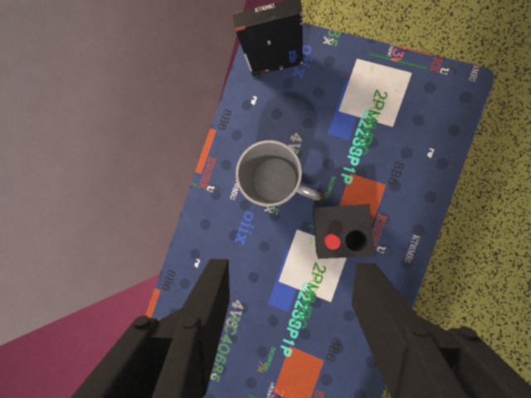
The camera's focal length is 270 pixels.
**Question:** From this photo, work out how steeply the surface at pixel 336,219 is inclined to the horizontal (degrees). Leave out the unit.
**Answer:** 0

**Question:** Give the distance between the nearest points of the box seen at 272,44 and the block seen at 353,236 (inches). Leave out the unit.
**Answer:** 8.8

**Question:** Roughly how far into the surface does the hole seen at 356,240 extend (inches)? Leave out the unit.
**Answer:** 2.0

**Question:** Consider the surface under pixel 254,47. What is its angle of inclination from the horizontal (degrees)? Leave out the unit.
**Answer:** 90

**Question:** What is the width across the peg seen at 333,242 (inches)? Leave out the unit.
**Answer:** 0.7

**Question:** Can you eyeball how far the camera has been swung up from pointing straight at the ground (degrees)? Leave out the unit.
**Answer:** 8

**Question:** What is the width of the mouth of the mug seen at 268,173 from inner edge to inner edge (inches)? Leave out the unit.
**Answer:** 3.1

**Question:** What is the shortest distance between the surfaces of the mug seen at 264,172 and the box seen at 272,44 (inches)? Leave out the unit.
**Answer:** 5.1

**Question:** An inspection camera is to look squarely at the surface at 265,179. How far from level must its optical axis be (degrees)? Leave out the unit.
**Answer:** 90

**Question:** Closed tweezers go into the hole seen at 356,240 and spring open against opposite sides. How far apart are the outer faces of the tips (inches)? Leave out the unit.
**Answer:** 1.1

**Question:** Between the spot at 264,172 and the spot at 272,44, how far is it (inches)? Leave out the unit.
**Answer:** 6.9

